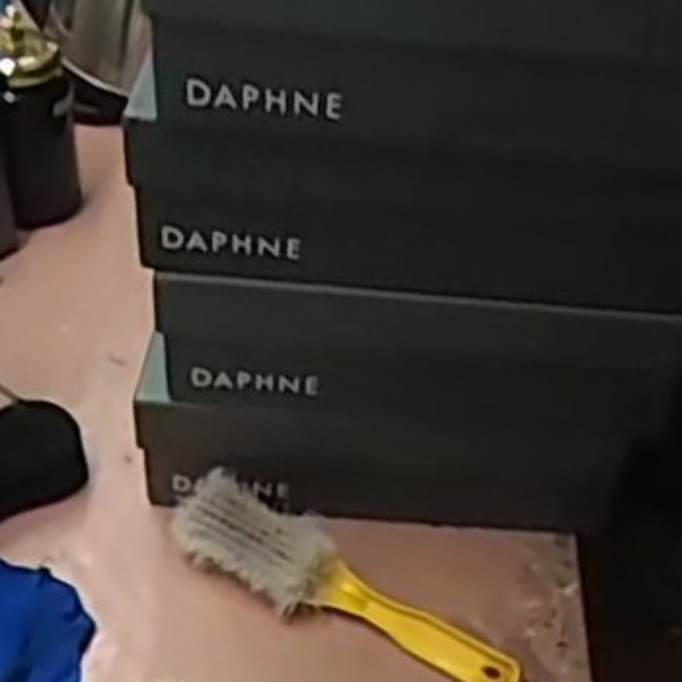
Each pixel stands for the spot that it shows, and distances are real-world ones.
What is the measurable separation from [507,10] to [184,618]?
39.2 centimetres

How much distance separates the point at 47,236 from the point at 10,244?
0.035 meters

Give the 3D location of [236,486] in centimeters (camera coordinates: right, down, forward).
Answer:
(-6.2, 8.8, 76.8)

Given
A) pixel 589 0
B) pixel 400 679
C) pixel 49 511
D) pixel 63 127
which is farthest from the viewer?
pixel 63 127

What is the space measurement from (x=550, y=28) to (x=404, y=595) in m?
0.352

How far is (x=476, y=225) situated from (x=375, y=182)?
0.058 metres

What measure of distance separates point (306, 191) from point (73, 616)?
11.01 inches

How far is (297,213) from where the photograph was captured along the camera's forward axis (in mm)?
652

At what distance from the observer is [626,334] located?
2.250 ft

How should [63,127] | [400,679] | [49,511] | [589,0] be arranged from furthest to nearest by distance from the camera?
[63,127]
[49,511]
[400,679]
[589,0]

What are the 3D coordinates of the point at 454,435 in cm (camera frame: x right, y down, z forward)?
(6.6, 5.5, 73.5)

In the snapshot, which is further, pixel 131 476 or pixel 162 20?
pixel 131 476

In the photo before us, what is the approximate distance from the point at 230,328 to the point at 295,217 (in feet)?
0.285

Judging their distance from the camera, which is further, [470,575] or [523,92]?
[470,575]

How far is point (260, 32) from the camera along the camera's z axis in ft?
1.896

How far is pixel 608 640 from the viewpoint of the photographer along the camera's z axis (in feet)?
4.217

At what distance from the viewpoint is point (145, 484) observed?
0.813 m

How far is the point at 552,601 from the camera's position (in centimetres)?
76.1

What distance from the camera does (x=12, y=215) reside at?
3.226 feet

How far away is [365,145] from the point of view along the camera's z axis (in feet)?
2.029

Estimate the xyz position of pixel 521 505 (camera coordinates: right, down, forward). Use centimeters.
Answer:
(11.2, 10.2, 77.7)

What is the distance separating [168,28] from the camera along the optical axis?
22.91 inches

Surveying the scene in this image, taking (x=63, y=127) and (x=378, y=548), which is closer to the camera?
(x=378, y=548)
